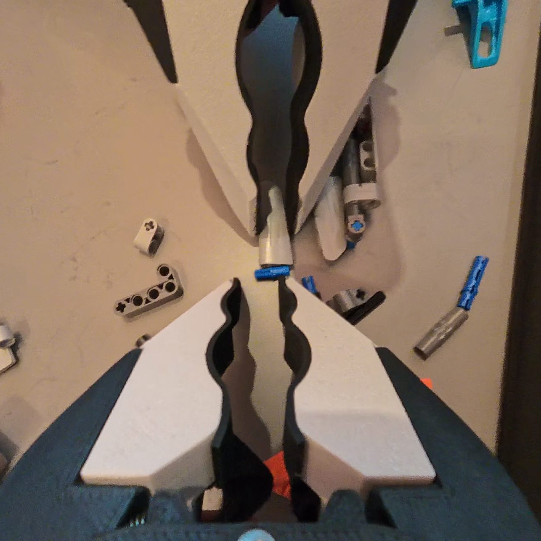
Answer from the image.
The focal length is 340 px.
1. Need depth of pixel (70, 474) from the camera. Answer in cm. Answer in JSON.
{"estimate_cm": 5.7}
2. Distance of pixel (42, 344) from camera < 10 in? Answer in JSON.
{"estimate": true}
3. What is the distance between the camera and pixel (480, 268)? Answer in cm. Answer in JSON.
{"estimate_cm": 14.6}
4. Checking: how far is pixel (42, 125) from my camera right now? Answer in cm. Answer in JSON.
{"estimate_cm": 18.7}
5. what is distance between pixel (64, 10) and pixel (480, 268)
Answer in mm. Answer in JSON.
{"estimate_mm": 254}
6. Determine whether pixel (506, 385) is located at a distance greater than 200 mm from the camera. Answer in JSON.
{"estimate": false}
